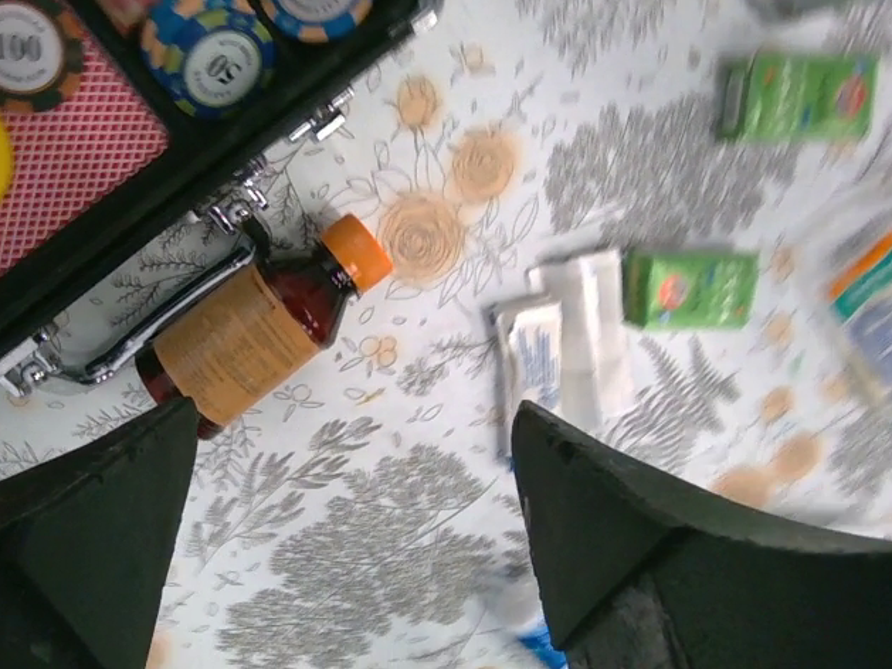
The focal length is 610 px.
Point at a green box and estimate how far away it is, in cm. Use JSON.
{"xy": [796, 97], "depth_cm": 25.8}
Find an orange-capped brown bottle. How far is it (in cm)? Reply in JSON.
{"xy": [224, 356], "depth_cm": 21.7}
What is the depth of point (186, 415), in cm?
14.2
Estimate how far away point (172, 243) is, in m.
0.245
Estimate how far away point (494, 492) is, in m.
0.305
